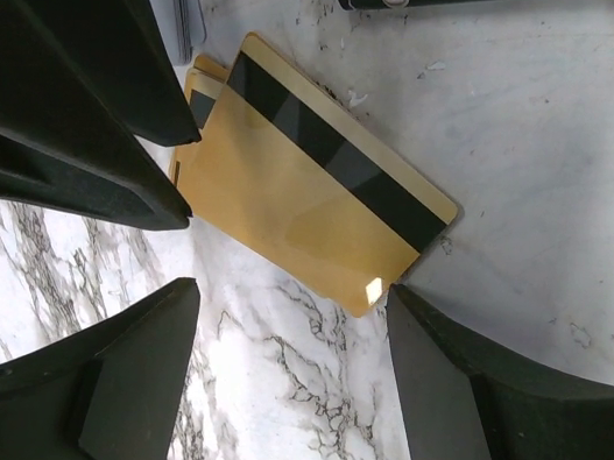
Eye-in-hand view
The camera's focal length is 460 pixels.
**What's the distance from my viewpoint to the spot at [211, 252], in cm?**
approx. 19.3 cm

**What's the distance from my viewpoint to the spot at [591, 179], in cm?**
approx. 11.3 cm

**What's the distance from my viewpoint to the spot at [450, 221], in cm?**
approx. 13.3 cm

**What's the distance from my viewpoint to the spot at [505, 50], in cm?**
approx. 11.5 cm

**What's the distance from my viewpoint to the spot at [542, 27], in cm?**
approx. 10.9 cm

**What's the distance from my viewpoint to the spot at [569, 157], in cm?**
approx. 11.4 cm

